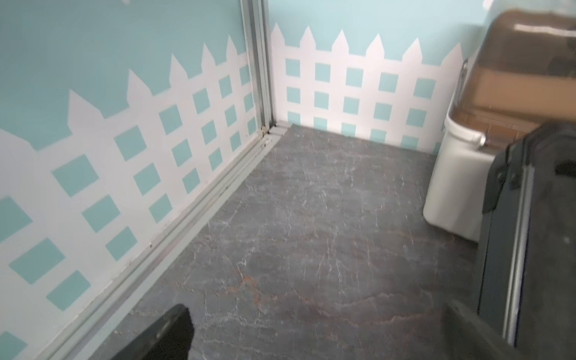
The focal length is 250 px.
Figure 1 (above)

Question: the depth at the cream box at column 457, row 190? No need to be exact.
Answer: ~25 cm.

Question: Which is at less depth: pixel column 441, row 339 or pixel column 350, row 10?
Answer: Pixel column 441, row 339.

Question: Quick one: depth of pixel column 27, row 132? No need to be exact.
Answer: ~23 cm.

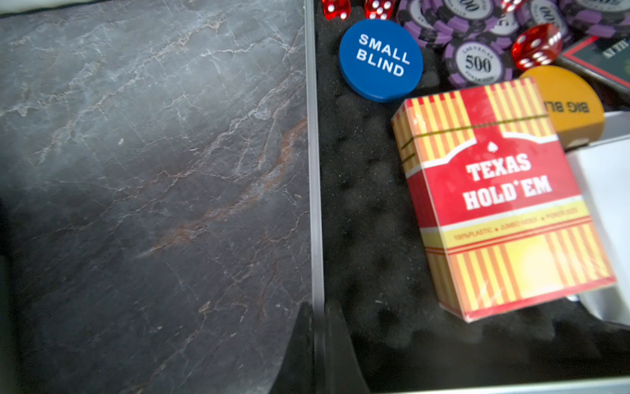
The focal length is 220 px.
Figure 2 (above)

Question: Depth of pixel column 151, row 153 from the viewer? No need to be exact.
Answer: ~13 cm.

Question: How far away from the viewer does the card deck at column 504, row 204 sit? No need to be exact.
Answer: ~9 cm.

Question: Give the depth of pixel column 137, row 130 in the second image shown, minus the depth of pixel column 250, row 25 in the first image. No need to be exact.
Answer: -30 cm.

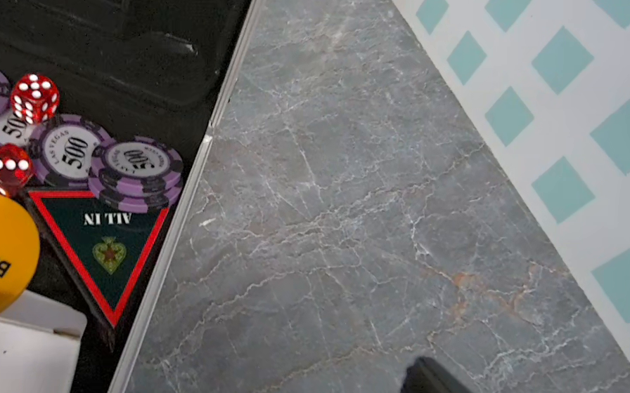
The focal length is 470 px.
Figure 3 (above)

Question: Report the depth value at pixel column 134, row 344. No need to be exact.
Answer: ~15 cm.

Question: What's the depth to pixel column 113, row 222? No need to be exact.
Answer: ~17 cm.

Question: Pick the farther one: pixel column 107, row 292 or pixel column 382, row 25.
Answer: Pixel column 382, row 25.

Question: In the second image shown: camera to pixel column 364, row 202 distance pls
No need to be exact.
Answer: ~11 cm.

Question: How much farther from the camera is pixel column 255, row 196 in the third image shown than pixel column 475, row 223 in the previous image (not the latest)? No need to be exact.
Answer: 16 cm.

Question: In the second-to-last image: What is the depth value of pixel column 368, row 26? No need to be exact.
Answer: ~12 cm.

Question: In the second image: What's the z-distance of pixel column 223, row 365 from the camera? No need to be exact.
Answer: ~11 cm.

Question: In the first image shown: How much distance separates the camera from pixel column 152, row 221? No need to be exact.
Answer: ~36 cm.

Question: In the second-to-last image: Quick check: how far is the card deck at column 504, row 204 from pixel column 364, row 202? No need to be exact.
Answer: ~6 cm.

